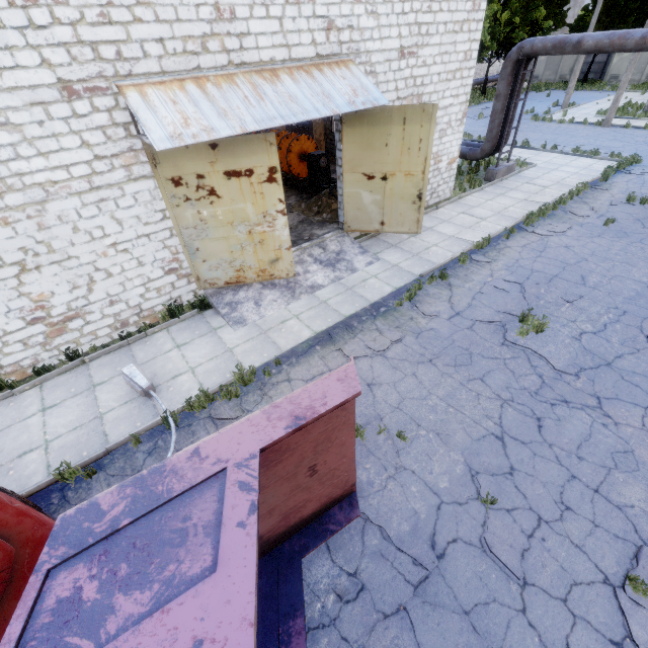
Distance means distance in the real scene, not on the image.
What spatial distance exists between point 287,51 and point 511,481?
34.2 feet

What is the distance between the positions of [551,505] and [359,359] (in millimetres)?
4218

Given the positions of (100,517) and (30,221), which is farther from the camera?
(30,221)

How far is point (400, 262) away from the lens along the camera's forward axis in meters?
10.8

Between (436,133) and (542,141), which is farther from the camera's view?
(542,141)

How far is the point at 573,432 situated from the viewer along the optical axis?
5.89 m

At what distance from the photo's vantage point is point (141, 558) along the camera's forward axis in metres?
2.16

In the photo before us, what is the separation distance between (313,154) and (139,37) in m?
9.50

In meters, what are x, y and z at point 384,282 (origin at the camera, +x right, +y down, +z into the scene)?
(1.86, -1.26, 9.99)

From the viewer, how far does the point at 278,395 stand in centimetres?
699

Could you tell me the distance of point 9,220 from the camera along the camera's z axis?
6.42 metres

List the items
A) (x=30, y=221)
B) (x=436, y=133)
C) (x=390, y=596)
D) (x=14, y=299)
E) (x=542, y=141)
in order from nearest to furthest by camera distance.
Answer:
(x=390, y=596), (x=30, y=221), (x=14, y=299), (x=436, y=133), (x=542, y=141)

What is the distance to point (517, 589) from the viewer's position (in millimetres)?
4285

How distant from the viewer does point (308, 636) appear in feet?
13.4

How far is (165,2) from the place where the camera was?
6273 millimetres

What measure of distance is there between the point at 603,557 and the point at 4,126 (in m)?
11.8

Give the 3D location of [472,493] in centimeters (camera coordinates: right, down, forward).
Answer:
(237, 272, 519)

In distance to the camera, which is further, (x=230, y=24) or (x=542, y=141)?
(x=542, y=141)

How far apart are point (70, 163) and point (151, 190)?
152cm

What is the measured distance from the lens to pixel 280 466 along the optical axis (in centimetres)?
359

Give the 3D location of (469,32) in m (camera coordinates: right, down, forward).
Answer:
(4.98, -9.97, 11.10)

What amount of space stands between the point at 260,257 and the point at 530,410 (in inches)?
293

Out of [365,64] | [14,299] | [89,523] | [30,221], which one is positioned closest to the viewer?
[89,523]
